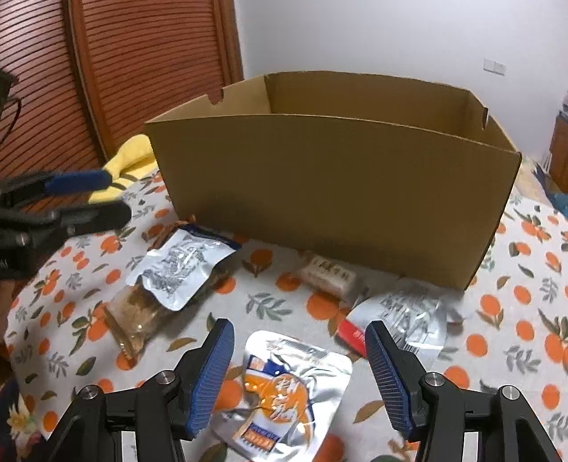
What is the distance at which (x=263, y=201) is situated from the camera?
22.2cm

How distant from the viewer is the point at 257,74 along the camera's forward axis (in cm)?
202.2

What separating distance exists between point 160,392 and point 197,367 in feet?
0.059

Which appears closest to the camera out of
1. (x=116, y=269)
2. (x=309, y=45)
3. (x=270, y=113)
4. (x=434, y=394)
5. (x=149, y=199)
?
(x=434, y=394)

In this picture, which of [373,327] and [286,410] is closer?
[373,327]

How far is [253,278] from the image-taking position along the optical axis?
0.223 meters

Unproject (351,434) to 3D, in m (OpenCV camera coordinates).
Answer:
(0.036, 0.113, 0.119)

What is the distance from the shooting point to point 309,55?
5.773 ft

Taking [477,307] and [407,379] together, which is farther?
[477,307]

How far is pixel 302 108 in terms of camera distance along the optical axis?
38.5cm

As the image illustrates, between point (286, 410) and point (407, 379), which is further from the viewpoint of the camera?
point (286, 410)

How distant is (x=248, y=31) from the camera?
1789mm

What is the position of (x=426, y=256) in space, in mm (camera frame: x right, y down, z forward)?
(103, 17, 180)

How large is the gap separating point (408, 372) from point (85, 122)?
3.102 feet

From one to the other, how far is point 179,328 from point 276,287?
84mm

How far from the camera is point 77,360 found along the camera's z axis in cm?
16.7

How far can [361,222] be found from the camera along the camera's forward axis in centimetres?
18.9

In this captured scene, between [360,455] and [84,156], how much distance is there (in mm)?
937

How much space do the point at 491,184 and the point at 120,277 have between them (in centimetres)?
31.8

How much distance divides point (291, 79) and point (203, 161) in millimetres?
232

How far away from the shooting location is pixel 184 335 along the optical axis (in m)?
0.186

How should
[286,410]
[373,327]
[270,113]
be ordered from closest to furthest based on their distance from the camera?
[373,327] → [286,410] → [270,113]

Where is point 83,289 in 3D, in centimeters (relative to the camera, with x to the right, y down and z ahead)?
(-21.7, 5.7, 23.4)
